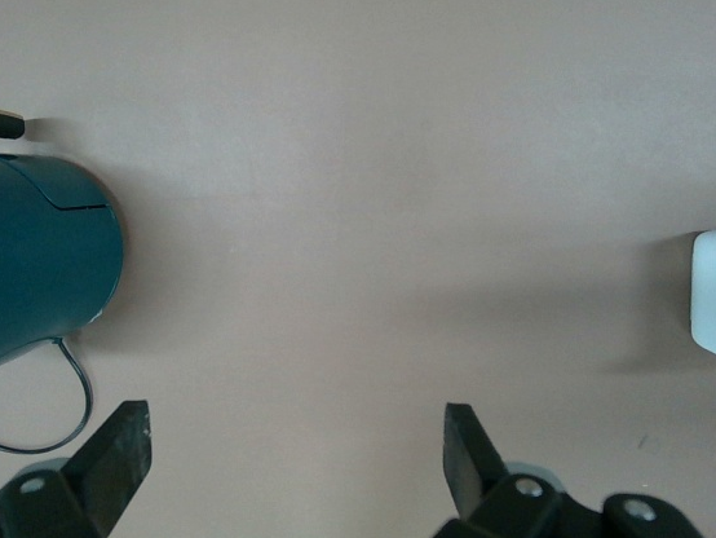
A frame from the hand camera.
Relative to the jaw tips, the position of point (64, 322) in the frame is higher.
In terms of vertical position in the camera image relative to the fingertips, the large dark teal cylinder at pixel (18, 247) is further up.
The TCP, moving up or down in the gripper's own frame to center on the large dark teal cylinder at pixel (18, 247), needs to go 3.6 cm up.
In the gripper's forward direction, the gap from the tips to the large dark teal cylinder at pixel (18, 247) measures 28.3 cm.
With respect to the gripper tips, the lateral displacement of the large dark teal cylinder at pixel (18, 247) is 26.6 cm to the left.
